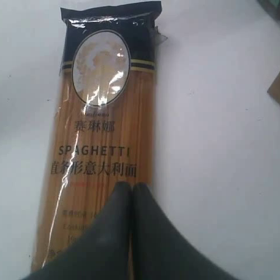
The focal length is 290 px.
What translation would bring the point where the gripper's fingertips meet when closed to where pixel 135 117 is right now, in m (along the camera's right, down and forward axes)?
(0.000, -0.045, 0.114)

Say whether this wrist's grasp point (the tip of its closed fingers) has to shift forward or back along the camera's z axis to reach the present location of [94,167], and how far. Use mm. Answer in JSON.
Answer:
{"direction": "forward", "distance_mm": 103}

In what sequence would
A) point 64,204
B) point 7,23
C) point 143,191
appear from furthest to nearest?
1. point 7,23
2. point 64,204
3. point 143,191

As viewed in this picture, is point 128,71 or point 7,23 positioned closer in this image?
point 128,71

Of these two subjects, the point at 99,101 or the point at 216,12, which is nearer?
the point at 99,101

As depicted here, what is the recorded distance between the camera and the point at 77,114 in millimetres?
238

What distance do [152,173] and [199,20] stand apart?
15.7 centimetres

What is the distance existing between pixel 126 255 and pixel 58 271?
0.057 ft

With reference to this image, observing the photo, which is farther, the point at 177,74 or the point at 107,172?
the point at 177,74

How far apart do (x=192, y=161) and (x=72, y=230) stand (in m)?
0.11

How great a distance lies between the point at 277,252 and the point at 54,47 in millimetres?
269

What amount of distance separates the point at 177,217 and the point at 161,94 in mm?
108

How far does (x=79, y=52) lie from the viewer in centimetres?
25.2

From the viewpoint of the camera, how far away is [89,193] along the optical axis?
220mm

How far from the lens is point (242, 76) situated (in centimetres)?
25.4

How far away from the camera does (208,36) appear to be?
0.27 m

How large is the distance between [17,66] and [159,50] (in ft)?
0.49

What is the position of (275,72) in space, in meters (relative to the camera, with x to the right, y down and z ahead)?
(0.116, -0.058, 0.250)

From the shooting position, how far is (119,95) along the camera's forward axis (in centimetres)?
23.8

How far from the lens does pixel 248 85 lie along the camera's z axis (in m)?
0.25

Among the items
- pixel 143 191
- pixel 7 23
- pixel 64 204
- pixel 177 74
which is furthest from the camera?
pixel 7 23

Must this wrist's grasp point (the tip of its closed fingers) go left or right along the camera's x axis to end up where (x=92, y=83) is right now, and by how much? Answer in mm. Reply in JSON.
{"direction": "left", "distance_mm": 37}

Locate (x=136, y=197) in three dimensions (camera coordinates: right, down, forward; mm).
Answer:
(-1, 20, 102)

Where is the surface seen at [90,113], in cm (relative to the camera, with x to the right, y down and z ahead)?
(-4.1, -2.2, 23.6)

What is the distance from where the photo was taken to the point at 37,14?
12.26 inches

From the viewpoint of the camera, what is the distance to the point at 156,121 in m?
0.26

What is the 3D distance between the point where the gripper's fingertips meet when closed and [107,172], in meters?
0.10
